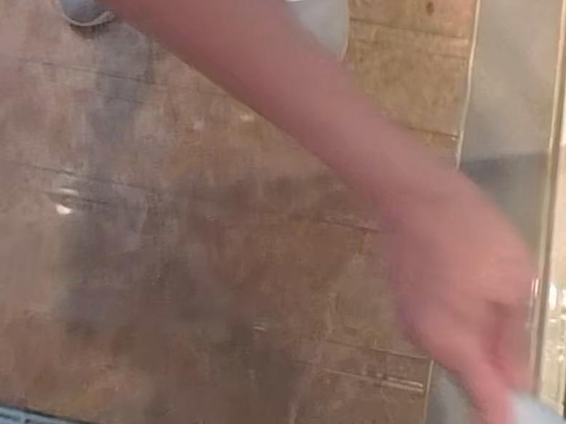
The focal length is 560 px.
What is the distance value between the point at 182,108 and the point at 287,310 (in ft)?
0.889

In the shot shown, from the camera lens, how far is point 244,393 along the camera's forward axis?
1.967 ft

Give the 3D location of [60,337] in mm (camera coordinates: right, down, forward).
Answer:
(-246, 139, 621)

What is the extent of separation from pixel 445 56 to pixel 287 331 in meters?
0.386

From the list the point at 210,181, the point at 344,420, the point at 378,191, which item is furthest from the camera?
the point at 210,181

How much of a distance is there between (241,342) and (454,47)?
0.441 meters

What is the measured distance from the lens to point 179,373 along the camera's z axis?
60.5 cm

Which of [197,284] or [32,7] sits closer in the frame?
[197,284]

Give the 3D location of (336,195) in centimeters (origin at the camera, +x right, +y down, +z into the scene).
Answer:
(6.1, -1.9, 63.6)

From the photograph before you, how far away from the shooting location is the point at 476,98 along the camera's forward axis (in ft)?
2.222

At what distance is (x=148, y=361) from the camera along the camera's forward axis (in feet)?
1.999

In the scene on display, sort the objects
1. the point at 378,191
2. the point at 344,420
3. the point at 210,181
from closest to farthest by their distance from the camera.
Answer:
the point at 378,191, the point at 344,420, the point at 210,181

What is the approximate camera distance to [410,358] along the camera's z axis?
0.602 metres

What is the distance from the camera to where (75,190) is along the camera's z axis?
0.652 m

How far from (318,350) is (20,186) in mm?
393

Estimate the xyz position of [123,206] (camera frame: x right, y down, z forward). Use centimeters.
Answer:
(-18.5, -0.6, 65.0)

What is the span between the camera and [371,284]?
62.2 centimetres

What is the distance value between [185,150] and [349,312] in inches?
10.60

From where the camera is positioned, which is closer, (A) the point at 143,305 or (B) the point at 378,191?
(B) the point at 378,191

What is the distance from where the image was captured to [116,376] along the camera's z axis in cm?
60.7

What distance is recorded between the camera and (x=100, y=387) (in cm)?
60.3

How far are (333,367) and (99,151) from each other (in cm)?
37.0
